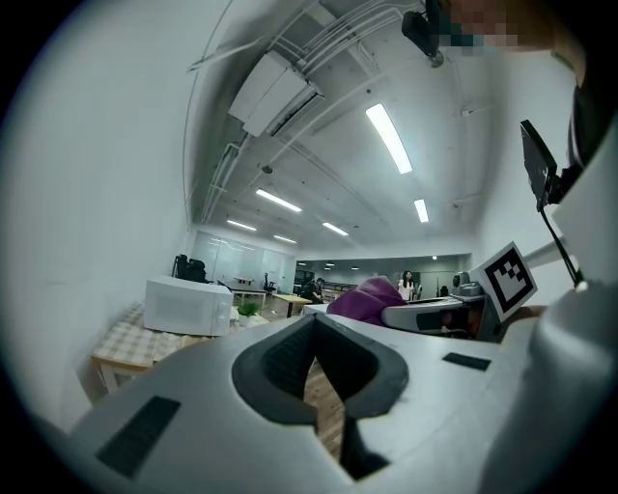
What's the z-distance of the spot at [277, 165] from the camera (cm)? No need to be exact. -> Around 318 cm.
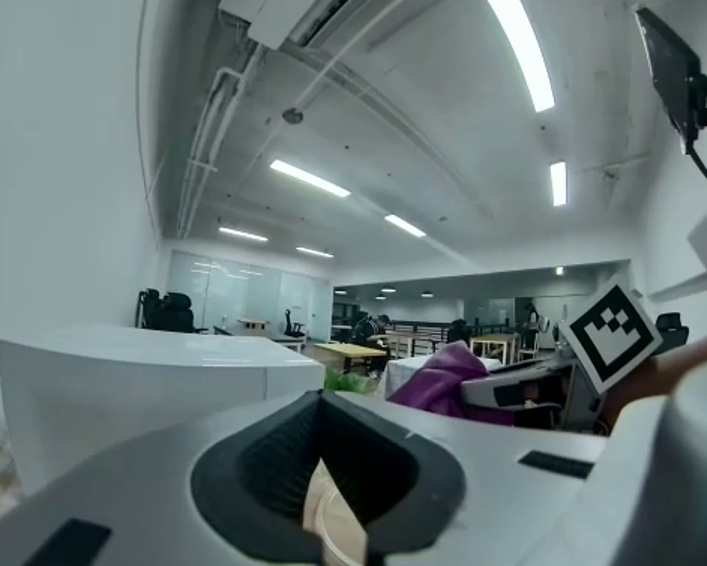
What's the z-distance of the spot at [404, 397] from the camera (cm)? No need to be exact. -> Around 25 cm.
